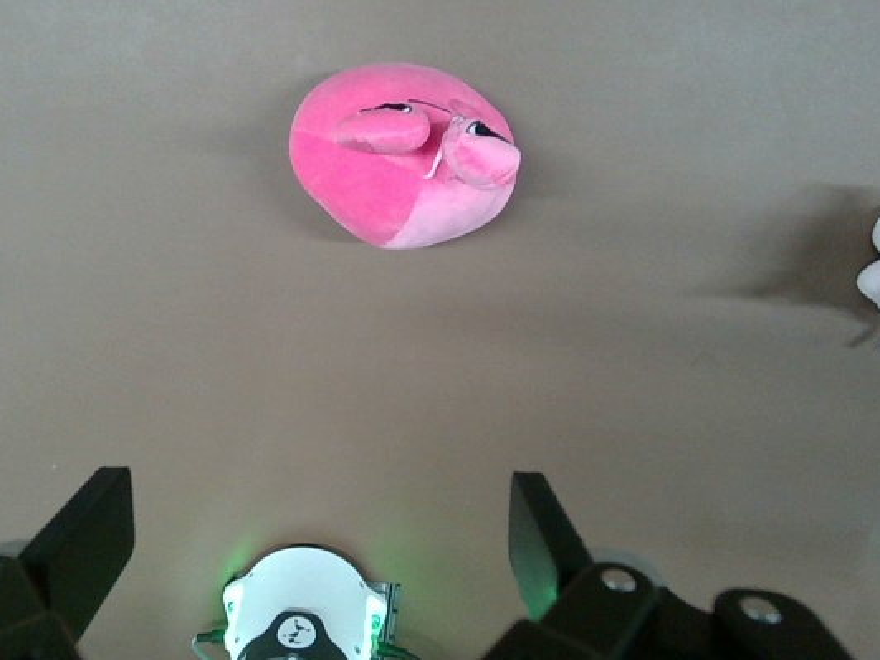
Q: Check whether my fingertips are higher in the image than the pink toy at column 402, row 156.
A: no
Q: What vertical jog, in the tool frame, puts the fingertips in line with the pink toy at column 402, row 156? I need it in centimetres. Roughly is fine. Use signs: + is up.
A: 12
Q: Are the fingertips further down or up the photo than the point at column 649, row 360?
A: down
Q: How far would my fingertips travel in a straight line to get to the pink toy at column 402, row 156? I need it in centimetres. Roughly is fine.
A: 31
